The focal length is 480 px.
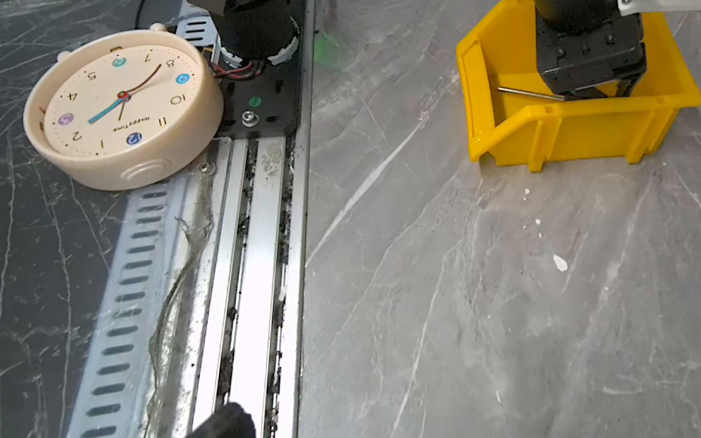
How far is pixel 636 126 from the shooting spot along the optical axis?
0.326 meters

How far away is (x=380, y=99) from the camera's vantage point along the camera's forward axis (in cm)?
44.6

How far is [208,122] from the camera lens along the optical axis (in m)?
0.425

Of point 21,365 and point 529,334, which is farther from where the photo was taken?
point 21,365

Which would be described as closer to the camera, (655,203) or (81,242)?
(655,203)

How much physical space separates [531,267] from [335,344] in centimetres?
15.0

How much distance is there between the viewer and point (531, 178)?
1.254 feet

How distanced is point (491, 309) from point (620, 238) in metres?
0.119

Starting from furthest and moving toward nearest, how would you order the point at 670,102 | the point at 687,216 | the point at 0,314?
the point at 0,314 > the point at 687,216 > the point at 670,102

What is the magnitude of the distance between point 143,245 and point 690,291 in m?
0.410

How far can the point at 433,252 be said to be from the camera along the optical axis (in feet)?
1.213

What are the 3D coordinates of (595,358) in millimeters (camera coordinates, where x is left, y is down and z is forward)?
(-170, 92, 313)

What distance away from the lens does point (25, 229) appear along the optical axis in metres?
0.432

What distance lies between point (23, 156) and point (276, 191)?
20.6cm

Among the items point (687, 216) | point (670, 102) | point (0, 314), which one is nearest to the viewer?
point (670, 102)

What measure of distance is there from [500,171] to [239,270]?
21.4 centimetres

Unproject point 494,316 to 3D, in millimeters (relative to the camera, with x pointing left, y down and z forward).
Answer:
(-105, 66, 340)

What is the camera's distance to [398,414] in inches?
12.84

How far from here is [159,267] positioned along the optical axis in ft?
1.309

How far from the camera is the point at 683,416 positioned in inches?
11.31

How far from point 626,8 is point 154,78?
369 millimetres

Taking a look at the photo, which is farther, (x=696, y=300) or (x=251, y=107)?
(x=251, y=107)

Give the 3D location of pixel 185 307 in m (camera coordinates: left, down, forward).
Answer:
(0.106, 0.054, 0.382)
